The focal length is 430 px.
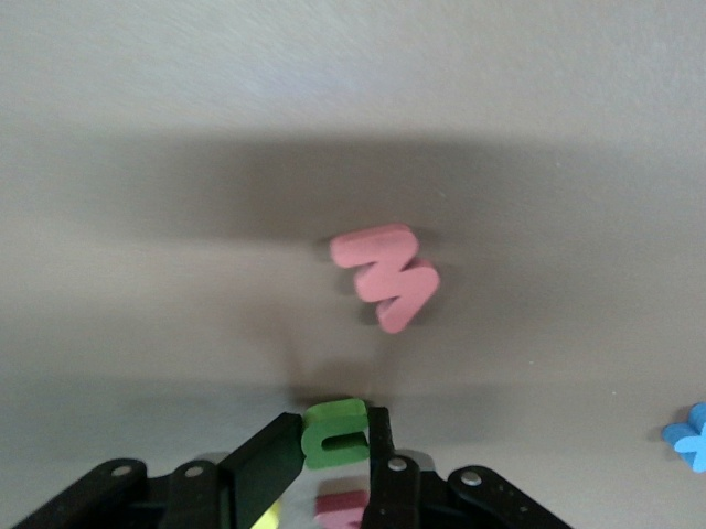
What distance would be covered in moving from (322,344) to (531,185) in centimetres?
8.5

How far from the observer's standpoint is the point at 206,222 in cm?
12.8

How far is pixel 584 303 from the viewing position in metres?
0.150

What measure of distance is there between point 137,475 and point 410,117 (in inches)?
4.77

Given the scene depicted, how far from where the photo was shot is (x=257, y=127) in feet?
0.391

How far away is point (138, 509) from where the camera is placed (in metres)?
0.098

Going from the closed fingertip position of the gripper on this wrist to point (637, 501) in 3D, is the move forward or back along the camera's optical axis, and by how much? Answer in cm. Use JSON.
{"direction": "forward", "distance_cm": 2.9}

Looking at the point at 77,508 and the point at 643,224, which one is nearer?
the point at 77,508

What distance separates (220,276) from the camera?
0.443 ft

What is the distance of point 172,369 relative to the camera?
14.6cm

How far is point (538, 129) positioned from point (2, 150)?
151 mm

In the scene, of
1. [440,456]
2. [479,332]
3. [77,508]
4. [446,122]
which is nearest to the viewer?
[77,508]

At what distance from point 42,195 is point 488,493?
0.473ft

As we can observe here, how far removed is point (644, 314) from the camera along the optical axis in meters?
0.154

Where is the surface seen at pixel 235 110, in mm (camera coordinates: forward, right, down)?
(117, -33, -44)

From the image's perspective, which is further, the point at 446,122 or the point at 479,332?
the point at 479,332

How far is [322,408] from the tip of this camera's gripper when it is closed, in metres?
0.018

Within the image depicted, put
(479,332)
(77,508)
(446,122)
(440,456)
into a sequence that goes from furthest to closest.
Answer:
(440,456) > (479,332) > (446,122) > (77,508)

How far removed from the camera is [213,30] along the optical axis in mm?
109

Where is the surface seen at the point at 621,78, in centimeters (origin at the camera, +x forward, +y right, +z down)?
(12.2, 7.6, -5.5)

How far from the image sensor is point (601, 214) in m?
0.138

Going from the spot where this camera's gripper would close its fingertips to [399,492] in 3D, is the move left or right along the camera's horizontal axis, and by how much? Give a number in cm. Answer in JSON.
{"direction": "right", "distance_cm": 2.1}

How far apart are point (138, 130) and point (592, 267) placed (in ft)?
0.486

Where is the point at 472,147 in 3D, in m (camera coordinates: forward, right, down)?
(0.126, 0.034, -0.036)

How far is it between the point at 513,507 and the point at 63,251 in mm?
141

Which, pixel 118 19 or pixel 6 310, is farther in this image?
pixel 6 310

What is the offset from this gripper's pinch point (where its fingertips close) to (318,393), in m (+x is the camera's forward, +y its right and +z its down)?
(-0.009, -0.004, -0.017)
